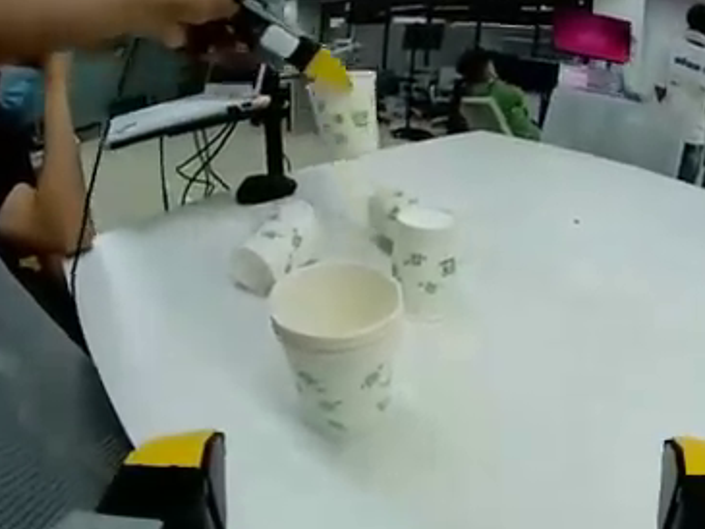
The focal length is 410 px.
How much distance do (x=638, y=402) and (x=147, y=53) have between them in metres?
6.445

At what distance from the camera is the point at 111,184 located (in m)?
3.129

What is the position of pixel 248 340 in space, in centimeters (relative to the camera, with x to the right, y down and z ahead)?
(-9.1, 6.5, 33.7)

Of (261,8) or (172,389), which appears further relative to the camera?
(261,8)

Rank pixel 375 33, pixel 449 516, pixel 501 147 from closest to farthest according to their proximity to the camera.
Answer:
pixel 449 516 < pixel 501 147 < pixel 375 33

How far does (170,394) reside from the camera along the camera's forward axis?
0.278 m

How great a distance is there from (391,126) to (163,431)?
502.9 cm

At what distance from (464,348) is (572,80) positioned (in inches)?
117.78

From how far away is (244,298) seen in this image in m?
0.395

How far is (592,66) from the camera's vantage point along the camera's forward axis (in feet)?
7.850

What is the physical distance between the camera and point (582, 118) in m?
1.011

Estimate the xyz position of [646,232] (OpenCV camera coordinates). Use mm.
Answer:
(457, -46, 517)

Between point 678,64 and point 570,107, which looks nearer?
point 570,107

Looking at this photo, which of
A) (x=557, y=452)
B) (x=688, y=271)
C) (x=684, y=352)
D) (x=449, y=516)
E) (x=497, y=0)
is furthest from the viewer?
(x=497, y=0)

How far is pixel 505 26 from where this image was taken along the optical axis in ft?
14.048

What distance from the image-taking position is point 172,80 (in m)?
5.131

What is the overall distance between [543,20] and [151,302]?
534.8cm

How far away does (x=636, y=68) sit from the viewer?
340.6 centimetres

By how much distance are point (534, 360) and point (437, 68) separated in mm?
5181

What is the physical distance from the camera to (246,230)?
543 millimetres

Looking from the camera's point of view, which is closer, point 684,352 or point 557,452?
point 557,452

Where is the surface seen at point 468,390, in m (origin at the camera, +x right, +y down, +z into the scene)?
(0.081, 0.093, 0.276)

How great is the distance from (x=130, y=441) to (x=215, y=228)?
357 mm
